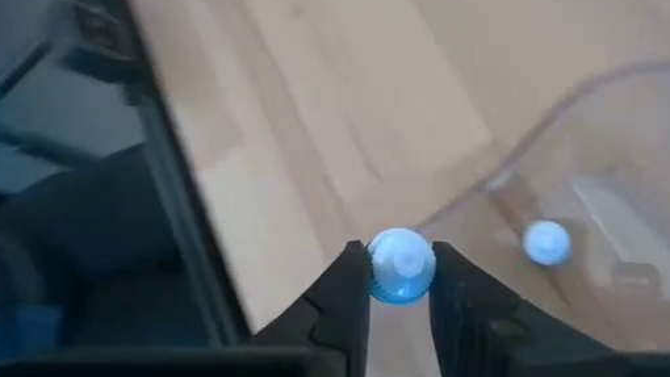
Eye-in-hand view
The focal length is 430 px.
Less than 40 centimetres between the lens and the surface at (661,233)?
yes
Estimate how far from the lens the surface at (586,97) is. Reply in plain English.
Estimated at 20.4 centimetres.
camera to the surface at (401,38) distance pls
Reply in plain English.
It's roughly 25.3 centimetres from the lens.
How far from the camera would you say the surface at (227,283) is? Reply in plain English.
About 29.0 centimetres.
